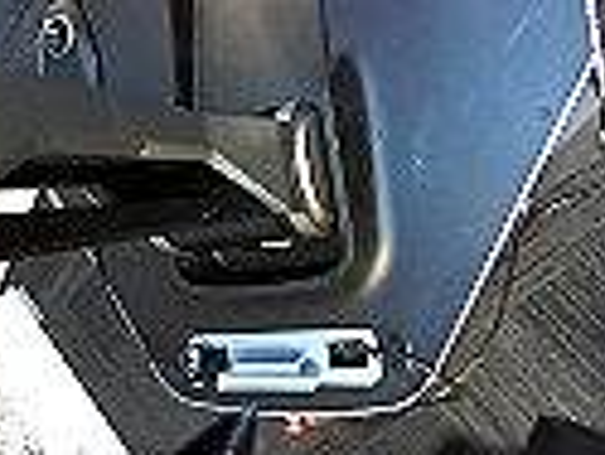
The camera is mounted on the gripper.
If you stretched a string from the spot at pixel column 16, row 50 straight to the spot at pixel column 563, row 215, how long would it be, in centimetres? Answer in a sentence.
Measured point to point, the spot at pixel column 16, row 50 and the spot at pixel column 563, row 215 are 119.2cm apart.
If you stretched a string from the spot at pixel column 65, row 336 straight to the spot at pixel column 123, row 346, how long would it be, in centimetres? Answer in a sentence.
Measured point to point, the spot at pixel column 65, row 336 and the spot at pixel column 123, row 346 are 14.4cm apart.
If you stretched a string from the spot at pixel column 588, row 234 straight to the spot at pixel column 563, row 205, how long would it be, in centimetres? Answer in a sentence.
Measured point to point, the spot at pixel column 588, row 234 and the spot at pixel column 563, row 205 are 4.6cm apart.
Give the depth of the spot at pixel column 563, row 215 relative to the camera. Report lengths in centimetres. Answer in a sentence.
Measured from the camera, the spot at pixel column 563, row 215 is 51.3cm away.
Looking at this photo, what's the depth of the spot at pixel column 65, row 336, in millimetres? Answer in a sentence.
From where the picture was taken, the spot at pixel column 65, row 336 is about 890mm away.
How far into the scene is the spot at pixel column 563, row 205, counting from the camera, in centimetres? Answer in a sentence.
The estimated depth of the spot at pixel column 563, row 205 from the camera is 51.1cm.
